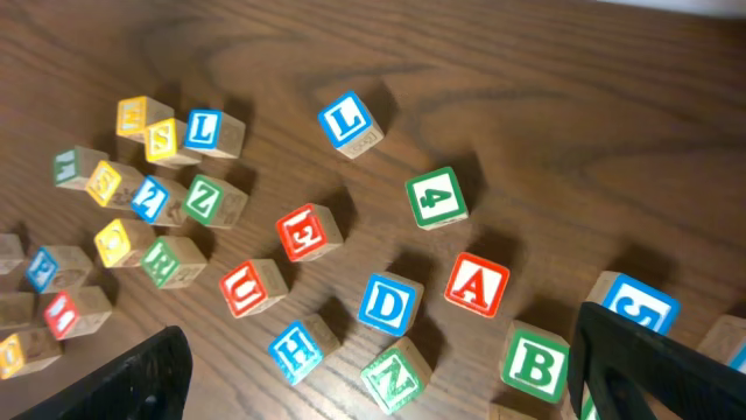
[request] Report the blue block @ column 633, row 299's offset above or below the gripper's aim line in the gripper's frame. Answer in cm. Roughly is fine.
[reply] down by 5 centimeters
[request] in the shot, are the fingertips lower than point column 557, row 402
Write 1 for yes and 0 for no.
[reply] 0
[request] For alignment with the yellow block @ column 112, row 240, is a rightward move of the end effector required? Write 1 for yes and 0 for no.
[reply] 0
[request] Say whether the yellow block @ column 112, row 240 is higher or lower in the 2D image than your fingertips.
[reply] higher
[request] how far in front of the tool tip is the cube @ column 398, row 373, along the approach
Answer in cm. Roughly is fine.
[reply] 9 centimeters
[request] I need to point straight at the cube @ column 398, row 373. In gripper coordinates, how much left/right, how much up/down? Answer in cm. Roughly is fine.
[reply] right by 2 centimeters, then down by 11 centimeters
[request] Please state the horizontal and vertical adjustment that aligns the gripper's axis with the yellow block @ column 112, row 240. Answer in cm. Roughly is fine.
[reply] left by 21 centimeters, then down by 8 centimeters
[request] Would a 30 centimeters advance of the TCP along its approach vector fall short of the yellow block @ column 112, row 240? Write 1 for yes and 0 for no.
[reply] 0
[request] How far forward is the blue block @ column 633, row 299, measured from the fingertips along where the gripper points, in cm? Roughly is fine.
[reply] 8 centimeters
